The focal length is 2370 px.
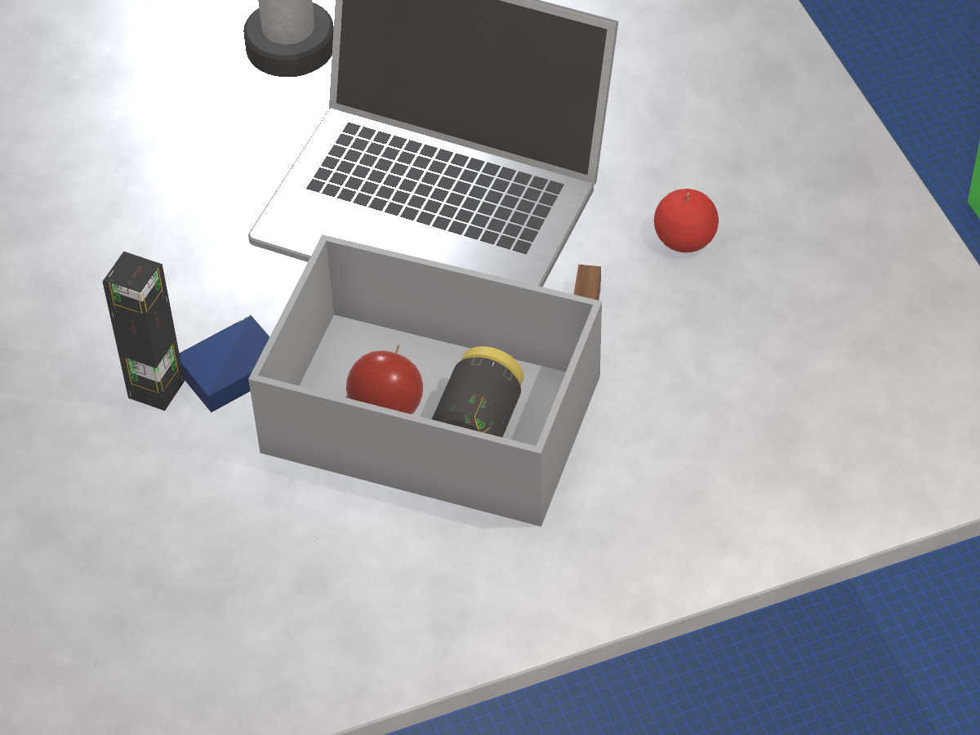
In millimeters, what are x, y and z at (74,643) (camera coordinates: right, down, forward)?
(-398, 264, 2267)

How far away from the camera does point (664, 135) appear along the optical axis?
267.9cm

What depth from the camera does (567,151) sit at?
102.68 inches

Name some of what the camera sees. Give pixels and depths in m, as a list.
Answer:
- laptop (452,135): 2.655 m

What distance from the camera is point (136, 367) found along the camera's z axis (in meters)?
2.40

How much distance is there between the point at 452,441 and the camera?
228.1 centimetres

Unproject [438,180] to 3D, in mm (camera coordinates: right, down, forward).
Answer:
(-57, -208, 2626)

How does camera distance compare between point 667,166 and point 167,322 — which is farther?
point 667,166

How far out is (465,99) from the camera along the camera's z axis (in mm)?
2623

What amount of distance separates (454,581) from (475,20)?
0.64 metres

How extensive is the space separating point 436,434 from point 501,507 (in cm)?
11.4

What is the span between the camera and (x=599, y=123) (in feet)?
8.45

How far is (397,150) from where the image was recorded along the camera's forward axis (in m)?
2.65

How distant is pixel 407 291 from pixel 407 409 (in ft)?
0.53

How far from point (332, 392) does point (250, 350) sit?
96 millimetres

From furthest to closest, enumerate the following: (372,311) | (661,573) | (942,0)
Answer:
(942,0)
(372,311)
(661,573)

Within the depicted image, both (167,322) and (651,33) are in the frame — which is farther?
(651,33)

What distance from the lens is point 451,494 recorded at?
7.711 feet
